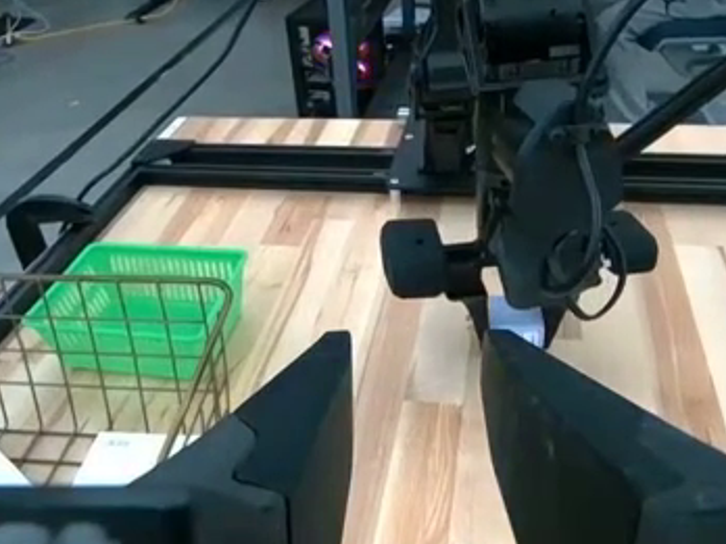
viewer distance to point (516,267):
15.6 inches
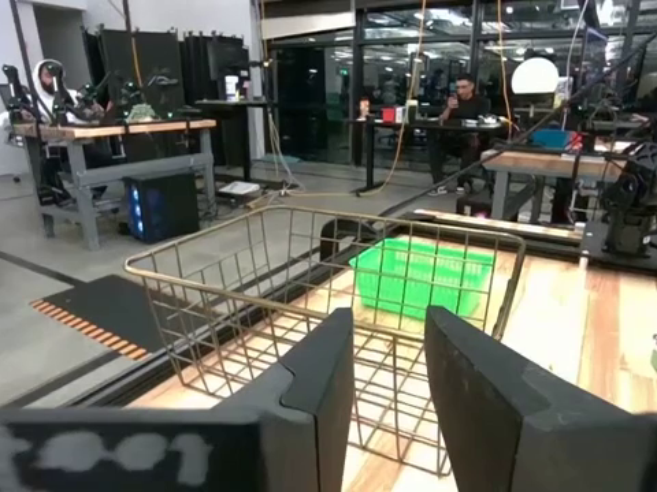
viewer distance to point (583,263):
25.7 inches
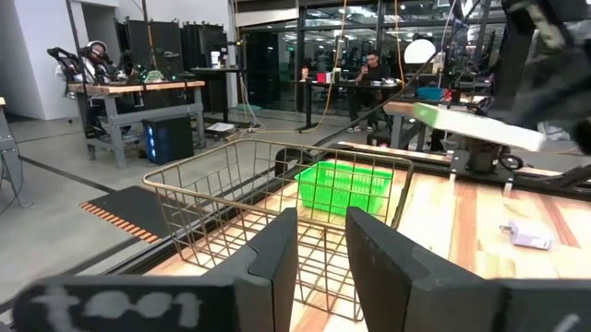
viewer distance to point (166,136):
126.4 inches
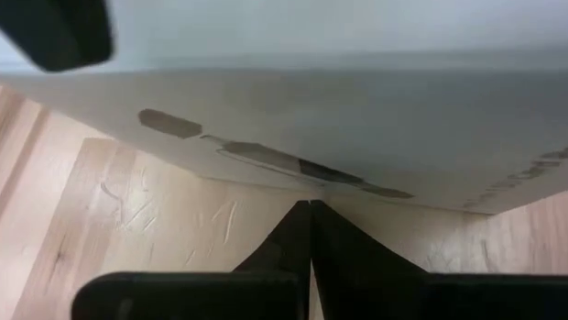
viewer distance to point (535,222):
3.6 inches
